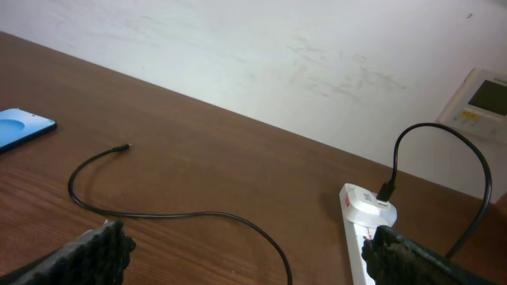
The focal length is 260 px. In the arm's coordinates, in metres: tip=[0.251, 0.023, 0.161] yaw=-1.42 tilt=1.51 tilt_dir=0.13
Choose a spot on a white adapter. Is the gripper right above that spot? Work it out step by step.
White adapter: at (371, 201)
Spot straight below the gripper: below the image
Gap right in the image ≈ 0.204 m
Gap up in the image ≈ 0.208 m
Image right, in the arm's axes = (cos(yaw), sin(yaw)) = (cos(-1.42), sin(-1.42)) = (0.150, -0.989)
Image up, in the arm's axes = (-sin(yaw), cos(yaw)) = (0.989, 0.150)
Move = gap right · image right + gap up · image up = 0.204 · (0.150, -0.989) + 0.208 · (0.989, 0.150) = (0.236, -0.171) m
Goal = tip + move = (0.251, 0.023) + (0.236, -0.171) = (0.487, -0.148) m
Length of the move = √(0.236² + (-0.171)²) = 0.291 m
Lined up (within 0.02 m)? 0.291 ≥ 0.02, so no
